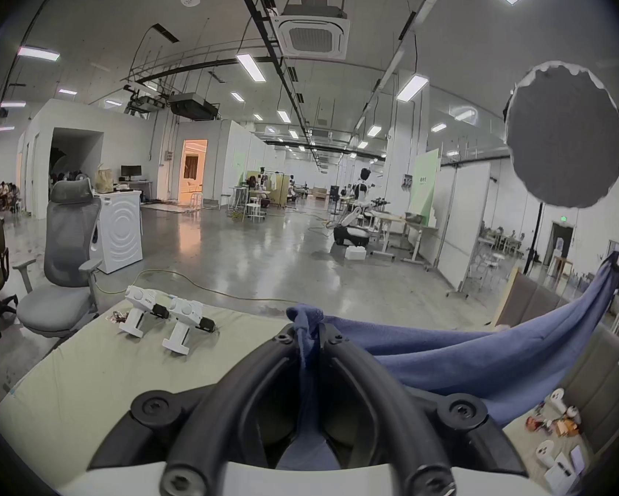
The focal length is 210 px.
Query: If I'm looking through this camera, how far away is the surface at (214,121)?
Result: Estimated at 5.64 m.
Query: Looking at this photo, is the surface at (254,216) farther from the camera than the surface at (456,232)? Yes or no?
Result: yes
Query: How far away from the viewer does the surface at (224,320) sit?
Result: It's 0.80 m away.
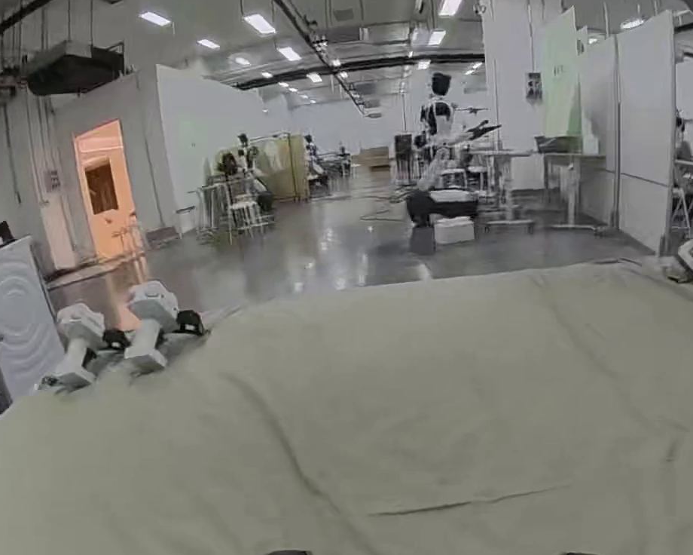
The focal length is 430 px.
Query: If I'm looking through this camera, how far away is the surface at (668,105)?
Result: Estimated at 2.13 m.
Query: Looking at this photo, is the surface at (513,62) farther from the camera than the surface at (358,414)? Yes or no?
Result: yes
Query: How far away from the viewer does the surface at (392,50) sit?
Result: It's 7.26 m away.
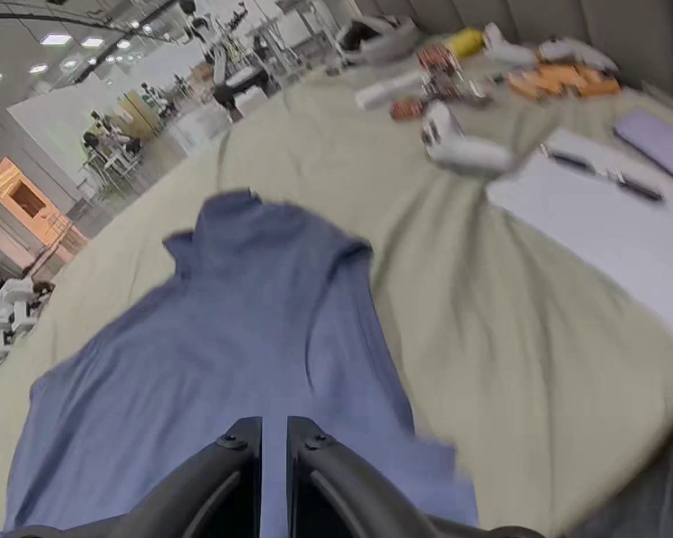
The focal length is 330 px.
Query: If I'm looking through this camera, how far away is the surface at (320,389)?
Result: Estimated at 0.24 m.
Query: Looking at this photo, is the surface at (273,150) farther from the camera than the surface at (471,244)? Yes or no?
Result: yes
Query: How far away from the viewer does the surface at (540,137) sit?
Result: It's 0.32 m away.
